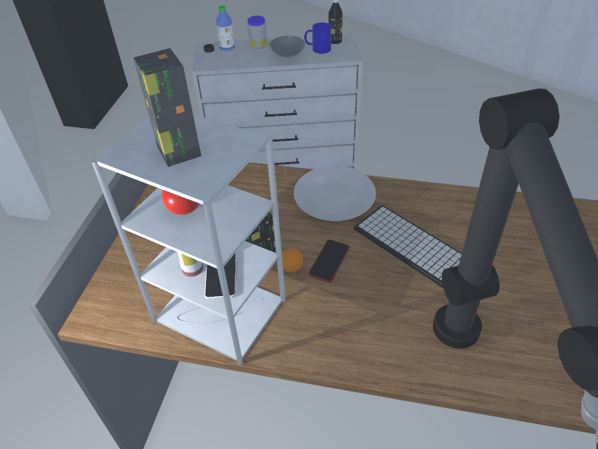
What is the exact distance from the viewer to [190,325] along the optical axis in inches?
54.84

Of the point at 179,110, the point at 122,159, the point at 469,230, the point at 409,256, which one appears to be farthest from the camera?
the point at 409,256

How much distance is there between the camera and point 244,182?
1.788 m

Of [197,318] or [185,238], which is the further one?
[197,318]

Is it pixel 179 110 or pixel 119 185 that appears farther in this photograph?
pixel 119 185

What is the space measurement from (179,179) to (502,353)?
0.864 metres

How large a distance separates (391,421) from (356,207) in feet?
2.969

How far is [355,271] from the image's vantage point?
1.510 metres

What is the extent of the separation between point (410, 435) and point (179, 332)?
1.088 m

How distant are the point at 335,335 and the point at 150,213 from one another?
540 millimetres

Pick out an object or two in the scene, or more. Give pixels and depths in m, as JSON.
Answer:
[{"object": "box", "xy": [168, 105], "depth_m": 0.940}, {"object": "keyboard", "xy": [409, 243], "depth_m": 1.555}, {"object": "plate", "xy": [334, 193], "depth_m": 1.729}, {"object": "phone", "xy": [328, 260], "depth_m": 1.529}]

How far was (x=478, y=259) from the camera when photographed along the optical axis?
113.2 cm

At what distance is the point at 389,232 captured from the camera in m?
1.586

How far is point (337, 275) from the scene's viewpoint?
1.501 m

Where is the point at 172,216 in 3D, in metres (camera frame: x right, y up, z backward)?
(-0.270, 0.016, -1.176)

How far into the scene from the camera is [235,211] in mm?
1181

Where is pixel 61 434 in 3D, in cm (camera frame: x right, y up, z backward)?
(-89.6, -79.2, -208.4)

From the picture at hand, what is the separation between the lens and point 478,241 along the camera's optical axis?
3.615 feet
